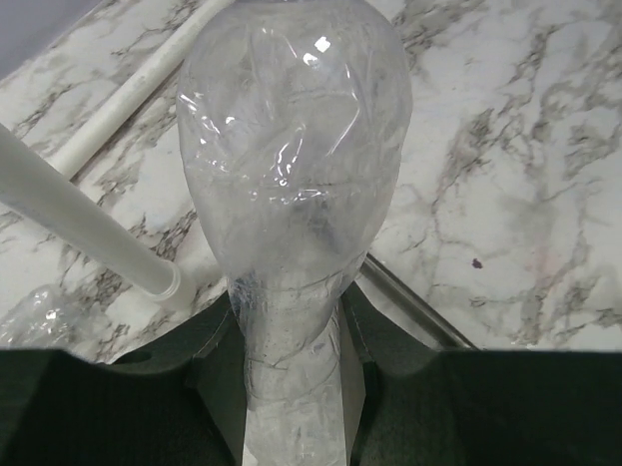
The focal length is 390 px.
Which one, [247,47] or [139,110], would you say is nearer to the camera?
[247,47]

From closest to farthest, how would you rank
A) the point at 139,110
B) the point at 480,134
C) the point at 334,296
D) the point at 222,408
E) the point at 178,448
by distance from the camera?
the point at 178,448 → the point at 222,408 → the point at 334,296 → the point at 480,134 → the point at 139,110

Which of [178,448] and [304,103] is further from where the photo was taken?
[304,103]

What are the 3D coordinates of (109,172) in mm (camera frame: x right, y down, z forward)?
(-211, -64, 409)

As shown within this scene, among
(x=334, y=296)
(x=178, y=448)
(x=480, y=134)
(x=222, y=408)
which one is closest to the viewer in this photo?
(x=178, y=448)

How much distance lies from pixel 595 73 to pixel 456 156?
0.18 m

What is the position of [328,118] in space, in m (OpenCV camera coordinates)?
(0.005, -0.032, 0.107)

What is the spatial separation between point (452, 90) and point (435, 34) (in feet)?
0.28

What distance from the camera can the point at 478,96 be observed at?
40.4 centimetres

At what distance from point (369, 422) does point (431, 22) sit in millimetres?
496

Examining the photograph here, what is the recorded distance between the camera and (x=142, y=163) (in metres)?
0.41

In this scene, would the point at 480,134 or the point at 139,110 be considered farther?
the point at 139,110

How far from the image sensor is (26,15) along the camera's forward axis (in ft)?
1.58

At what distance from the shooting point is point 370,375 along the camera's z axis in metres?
0.06

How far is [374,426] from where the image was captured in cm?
6.1

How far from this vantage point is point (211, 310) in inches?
4.20

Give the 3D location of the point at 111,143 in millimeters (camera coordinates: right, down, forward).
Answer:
(-217, -98, 424)

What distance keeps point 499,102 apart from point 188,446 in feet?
1.41

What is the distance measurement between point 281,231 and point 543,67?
0.43m

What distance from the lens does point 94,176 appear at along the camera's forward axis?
1.342 feet

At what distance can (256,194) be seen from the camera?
0.346ft

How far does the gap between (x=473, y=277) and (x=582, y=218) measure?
115 millimetres

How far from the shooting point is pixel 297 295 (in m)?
0.12
